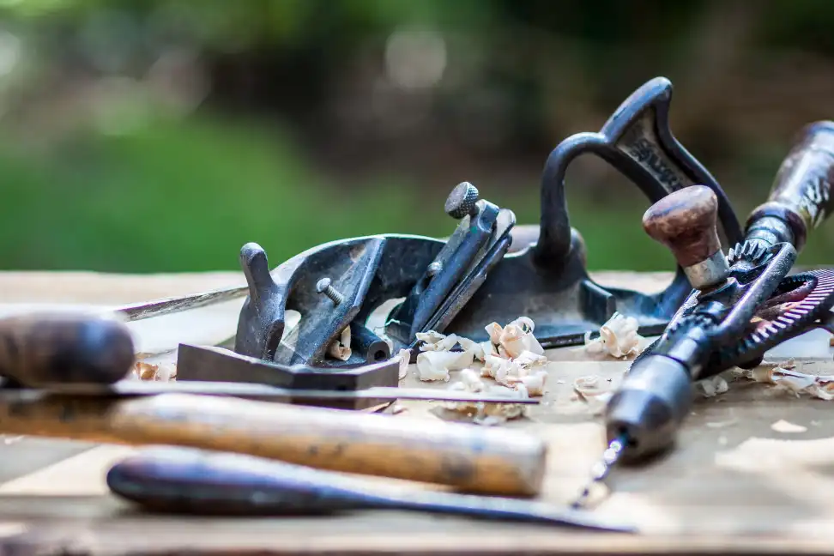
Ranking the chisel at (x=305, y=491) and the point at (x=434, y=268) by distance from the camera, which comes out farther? the point at (x=434, y=268)
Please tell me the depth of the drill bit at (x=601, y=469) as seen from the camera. 0.531m
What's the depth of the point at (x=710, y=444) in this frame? 0.578m
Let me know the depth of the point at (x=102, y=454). 0.572m
